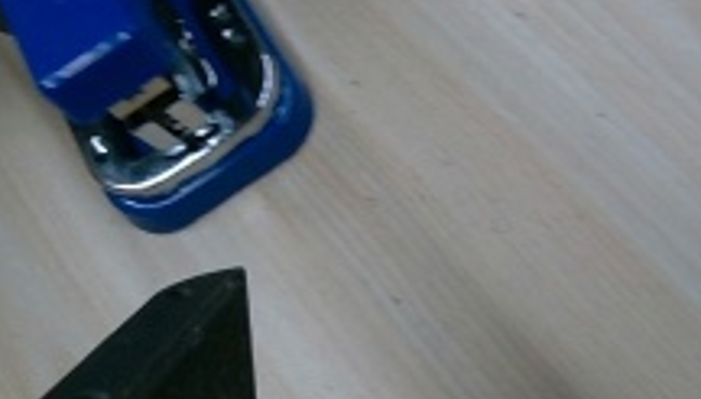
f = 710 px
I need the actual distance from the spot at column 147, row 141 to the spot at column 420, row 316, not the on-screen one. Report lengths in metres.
About 0.080m, straight-line.
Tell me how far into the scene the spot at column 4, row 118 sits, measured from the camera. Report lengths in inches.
I'd estimate 8.7in.
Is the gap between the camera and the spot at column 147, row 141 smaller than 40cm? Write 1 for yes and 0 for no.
1
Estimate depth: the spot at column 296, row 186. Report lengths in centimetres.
18.4cm from the camera.
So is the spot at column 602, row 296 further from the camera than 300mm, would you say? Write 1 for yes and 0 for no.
0
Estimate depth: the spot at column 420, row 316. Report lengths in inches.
Looks like 6.4in.
